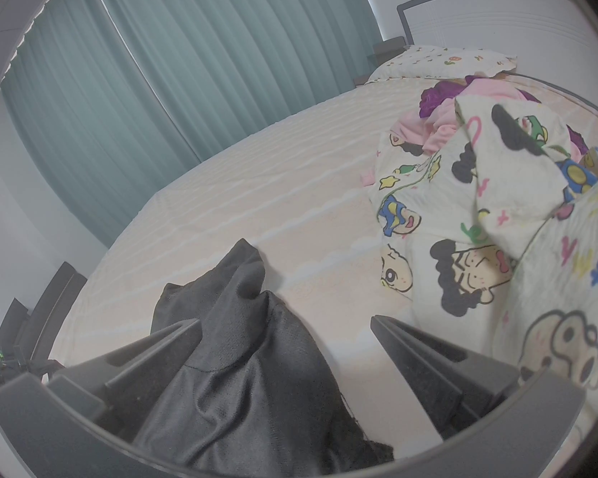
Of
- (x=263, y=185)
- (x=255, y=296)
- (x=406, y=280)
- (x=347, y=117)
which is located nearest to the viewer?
(x=406, y=280)

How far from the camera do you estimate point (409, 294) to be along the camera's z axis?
0.12 meters

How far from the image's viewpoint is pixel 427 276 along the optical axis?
9.8 cm

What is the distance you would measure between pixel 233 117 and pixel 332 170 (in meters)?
1.22

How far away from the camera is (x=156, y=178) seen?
1.28 meters

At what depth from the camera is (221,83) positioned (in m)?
0.94

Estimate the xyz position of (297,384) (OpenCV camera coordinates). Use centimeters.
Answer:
(0.1, 8.5, 9.3)

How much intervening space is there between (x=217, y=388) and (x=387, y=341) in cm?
11.9

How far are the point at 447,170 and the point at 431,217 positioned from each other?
1.38 inches

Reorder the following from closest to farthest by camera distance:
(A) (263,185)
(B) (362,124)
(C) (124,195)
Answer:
(A) (263,185) < (B) (362,124) < (C) (124,195)

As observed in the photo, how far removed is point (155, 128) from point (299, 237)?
1.59 m

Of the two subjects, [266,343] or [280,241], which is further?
[280,241]

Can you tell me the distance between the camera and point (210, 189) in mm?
474

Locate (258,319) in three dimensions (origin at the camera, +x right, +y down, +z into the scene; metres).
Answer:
(-0.030, 0.061, 0.133)

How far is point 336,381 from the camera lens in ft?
0.34

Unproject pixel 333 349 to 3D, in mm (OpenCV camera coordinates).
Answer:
(25, 77, 120)

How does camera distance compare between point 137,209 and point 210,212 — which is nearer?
point 210,212

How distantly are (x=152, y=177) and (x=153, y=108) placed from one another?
59.1 centimetres

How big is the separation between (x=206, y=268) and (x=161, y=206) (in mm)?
620

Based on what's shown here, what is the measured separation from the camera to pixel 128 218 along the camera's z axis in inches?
57.84

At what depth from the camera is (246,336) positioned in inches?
4.96

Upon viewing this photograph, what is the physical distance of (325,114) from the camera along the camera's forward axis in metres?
0.61

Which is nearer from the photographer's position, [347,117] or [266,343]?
[266,343]
